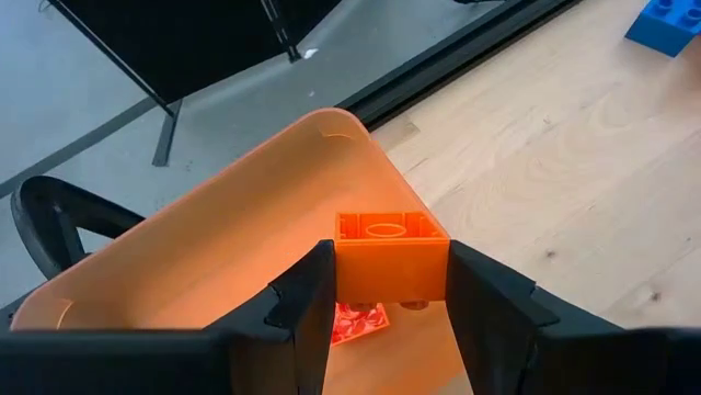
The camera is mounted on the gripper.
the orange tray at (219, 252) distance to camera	220 mm
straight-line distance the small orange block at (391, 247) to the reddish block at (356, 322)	98 mm
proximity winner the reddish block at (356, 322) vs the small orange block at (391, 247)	the small orange block
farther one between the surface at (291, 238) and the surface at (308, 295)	the surface at (291, 238)
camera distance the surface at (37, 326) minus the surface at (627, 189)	-30 mm
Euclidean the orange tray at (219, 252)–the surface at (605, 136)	245 mm
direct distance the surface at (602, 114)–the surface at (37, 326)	329 mm
